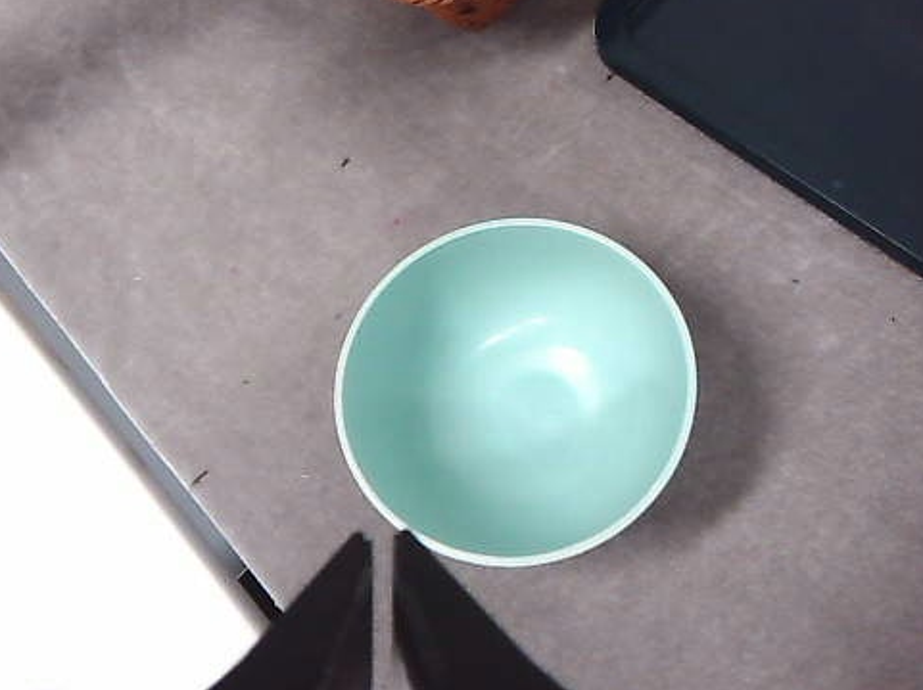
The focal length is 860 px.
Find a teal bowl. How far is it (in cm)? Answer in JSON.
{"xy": [513, 393], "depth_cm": 33.8}
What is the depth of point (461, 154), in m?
0.384
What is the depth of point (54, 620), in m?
0.369
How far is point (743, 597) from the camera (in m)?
0.294
